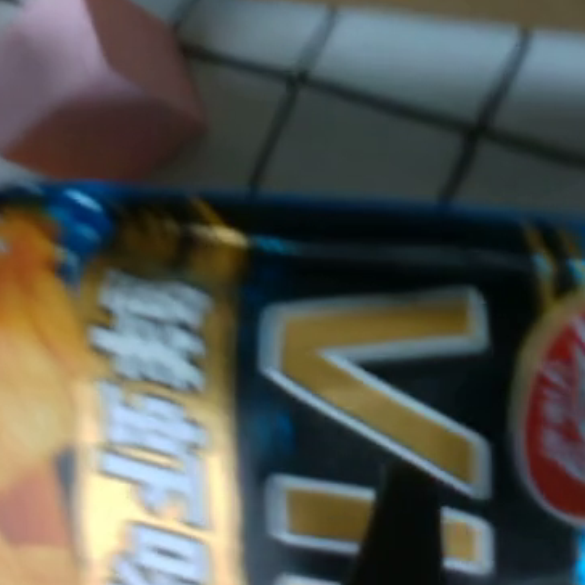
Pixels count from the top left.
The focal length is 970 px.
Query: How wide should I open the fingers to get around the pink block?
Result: 0.047 meters
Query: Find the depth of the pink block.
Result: 0.210 meters
